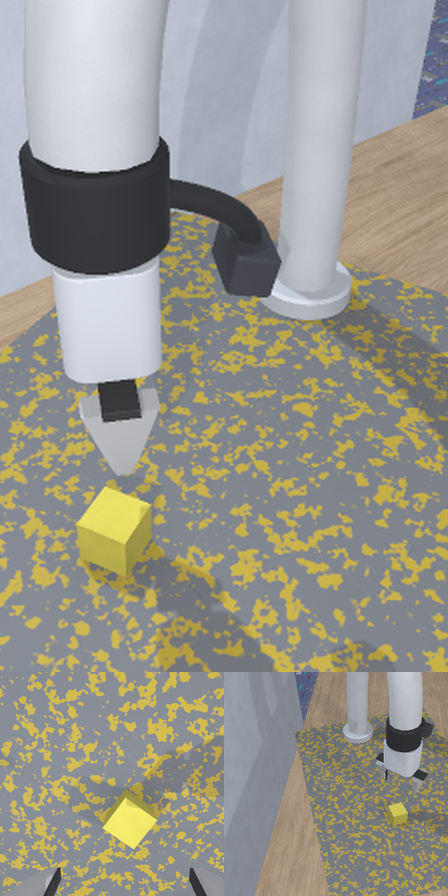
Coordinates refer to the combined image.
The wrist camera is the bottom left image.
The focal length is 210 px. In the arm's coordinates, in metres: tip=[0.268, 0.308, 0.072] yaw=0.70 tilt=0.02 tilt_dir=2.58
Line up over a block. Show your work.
Block: at (129, 819)
Spot straight below the gripper: (125, 819)
Error right in the image ≈ 0.003 m
Error up in the image ≈ 0.000 m
Image right, in the arm's axes = (cos(yaw), sin(yaw)) = (cos(0.70), sin(0.70)) = (0.765, 0.644)
Image up, in the arm's axes = (-sin(yaw), cos(yaw)) = (-0.644, 0.765)
Move = error right × image right + error up × image up = 0.003 × (0.765, 0.644) + 0.000 × (-0.644, 0.765) = (0.002, 0.002) m
Target = tip + move = (0.268, 0.308) + (0.002, 0.002) = (0.270, 0.310) m
Distance to move = √(0.002² + 0.002²) = 0.003 m
Already lined up (within 0.02 m)? 0.003 < 0.02, so yes
